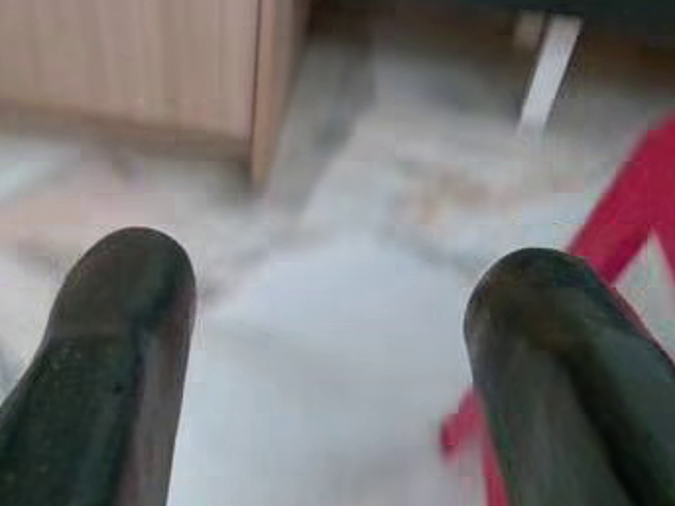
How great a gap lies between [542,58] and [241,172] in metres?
0.463

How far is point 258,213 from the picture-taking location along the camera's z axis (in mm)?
1037

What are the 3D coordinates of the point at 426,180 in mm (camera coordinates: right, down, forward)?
(124, -101, 1133)

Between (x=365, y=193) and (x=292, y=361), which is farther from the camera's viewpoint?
(x=365, y=193)

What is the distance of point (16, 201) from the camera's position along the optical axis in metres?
0.988

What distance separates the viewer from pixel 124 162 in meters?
1.068

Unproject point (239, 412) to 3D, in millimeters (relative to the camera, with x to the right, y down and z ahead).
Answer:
(-102, 166, 824)

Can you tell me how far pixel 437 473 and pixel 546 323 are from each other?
2.475 ft

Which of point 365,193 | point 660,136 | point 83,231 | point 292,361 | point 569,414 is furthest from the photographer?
point 365,193

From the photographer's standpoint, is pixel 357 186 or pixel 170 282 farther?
pixel 357 186

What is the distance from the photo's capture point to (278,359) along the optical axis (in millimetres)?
877

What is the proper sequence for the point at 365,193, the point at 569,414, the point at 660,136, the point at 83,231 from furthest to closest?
the point at 365,193 → the point at 83,231 → the point at 660,136 → the point at 569,414

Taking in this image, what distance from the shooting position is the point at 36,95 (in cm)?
98.2

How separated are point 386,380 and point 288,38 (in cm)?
46.7

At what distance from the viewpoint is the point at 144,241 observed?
0.100 metres

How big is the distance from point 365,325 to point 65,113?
466mm

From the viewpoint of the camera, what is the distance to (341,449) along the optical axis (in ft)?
2.659

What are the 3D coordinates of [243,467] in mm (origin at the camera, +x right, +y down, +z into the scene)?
(-93, 212, 782)

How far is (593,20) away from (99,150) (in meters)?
0.665

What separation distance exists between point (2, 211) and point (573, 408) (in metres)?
1.003

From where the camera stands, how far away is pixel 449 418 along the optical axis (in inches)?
32.91

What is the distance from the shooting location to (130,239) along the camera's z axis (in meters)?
0.100

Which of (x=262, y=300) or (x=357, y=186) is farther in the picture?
(x=357, y=186)
